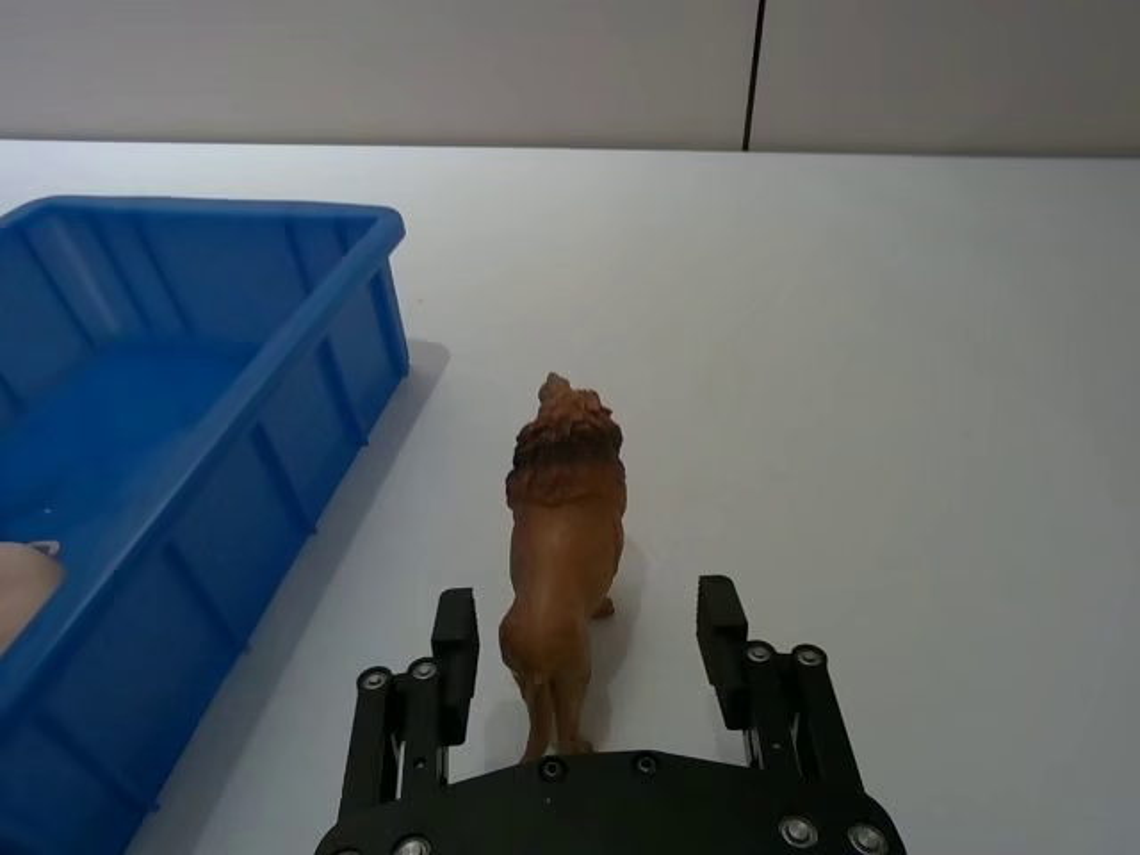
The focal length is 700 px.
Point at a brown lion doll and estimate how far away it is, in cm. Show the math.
Position in the image: (561, 519)
Endpoints: (509, 565), (616, 570)
Size in the image = sqrt((616 - 509)^2 + (570 - 565)^2) = 107 px
Physical size: about 2.9 cm
Distance from the camera = focal length * physical size / size in the image = 700 * 2.9 / 107 = 19.0 cm
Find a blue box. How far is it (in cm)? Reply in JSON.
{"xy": [214, 223], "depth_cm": 30.1}
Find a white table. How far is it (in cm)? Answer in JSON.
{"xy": [927, 357], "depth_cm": 31.5}
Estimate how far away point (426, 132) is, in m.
0.538
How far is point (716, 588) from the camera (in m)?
0.168
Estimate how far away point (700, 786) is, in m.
0.106
